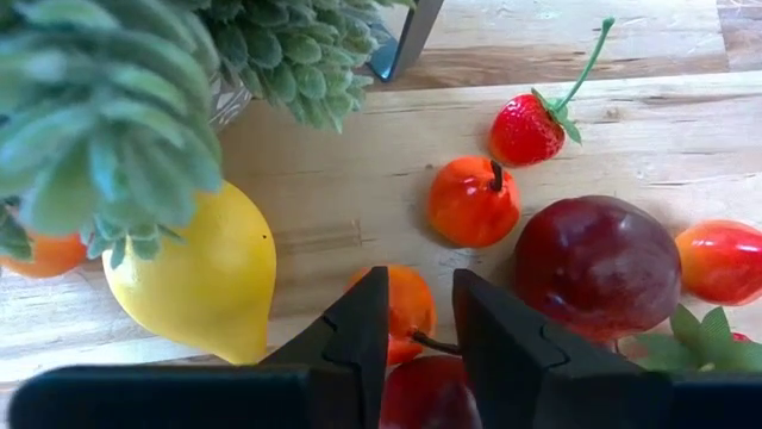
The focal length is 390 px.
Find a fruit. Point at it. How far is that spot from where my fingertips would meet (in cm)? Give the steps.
Where the fingertips would meet: at (419, 285), depth ≈ 11.0 cm
Fruit: at (194, 293), depth ≈ 10.3 cm
Forward = object depth - fingertip depth = 10.3 - 11.0 = -0.7 cm
Right of the fingertips ≈ -6.1 cm
Down from the fingertips ≈ 0.1 cm
Distance = sqrt(forward^2 + right^2 + down^2) = sqrt((-0.7)^2 + (-6.1)^2 + 0.1^2) = 6.1 cm
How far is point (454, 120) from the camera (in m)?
0.15
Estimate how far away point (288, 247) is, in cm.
14.3
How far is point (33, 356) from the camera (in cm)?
13.0
